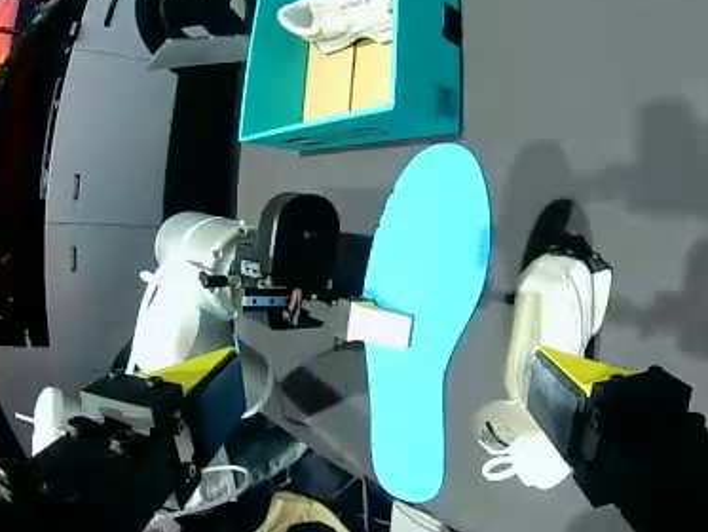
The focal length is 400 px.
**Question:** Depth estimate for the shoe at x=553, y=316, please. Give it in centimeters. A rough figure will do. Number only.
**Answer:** 34

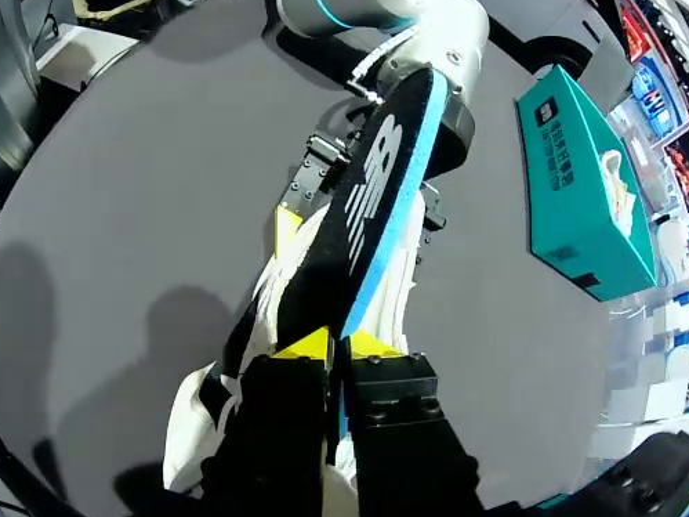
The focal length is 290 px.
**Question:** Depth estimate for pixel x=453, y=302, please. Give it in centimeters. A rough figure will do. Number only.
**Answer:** 29

